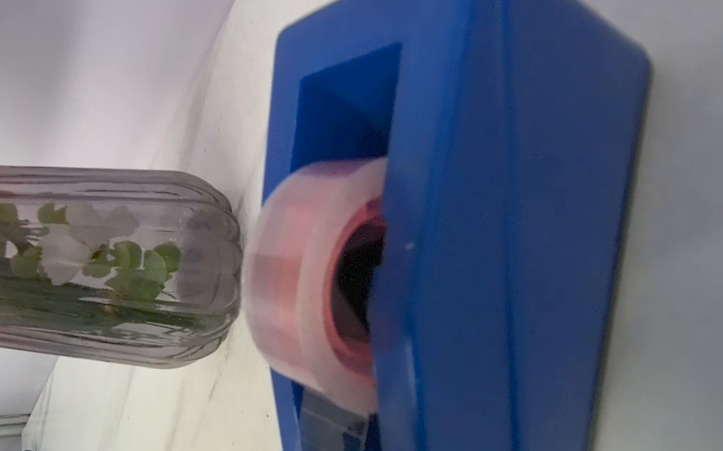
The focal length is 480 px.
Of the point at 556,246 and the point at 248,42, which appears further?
the point at 248,42

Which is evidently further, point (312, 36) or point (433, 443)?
point (312, 36)

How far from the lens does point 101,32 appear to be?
306 mm

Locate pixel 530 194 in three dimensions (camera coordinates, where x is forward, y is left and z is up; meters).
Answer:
(0.096, -0.030, 0.005)

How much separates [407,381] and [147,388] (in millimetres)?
306

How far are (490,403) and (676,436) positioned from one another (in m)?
0.047

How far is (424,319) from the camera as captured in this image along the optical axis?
8.3cm

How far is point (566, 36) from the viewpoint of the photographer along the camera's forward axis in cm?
10.0

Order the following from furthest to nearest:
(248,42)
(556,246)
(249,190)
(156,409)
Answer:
(156,409)
(248,42)
(249,190)
(556,246)

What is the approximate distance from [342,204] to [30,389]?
2.784ft

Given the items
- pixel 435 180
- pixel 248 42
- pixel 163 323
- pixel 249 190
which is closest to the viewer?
pixel 435 180

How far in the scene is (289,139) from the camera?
0.376ft

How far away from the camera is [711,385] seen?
110 mm

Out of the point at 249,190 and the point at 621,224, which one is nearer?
the point at 621,224

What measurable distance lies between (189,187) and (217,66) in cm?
9.7

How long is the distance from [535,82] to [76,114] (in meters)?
0.353

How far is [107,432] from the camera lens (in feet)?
1.259

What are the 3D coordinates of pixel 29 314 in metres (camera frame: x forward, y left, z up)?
(0.184, 0.145, -0.036)

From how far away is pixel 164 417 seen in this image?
0.298 meters

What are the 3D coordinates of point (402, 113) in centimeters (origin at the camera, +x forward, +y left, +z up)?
(8.9, -0.6, 1.8)

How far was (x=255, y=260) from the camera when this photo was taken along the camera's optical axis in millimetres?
97

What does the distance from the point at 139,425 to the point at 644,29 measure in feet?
1.170

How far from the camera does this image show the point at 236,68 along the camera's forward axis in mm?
278
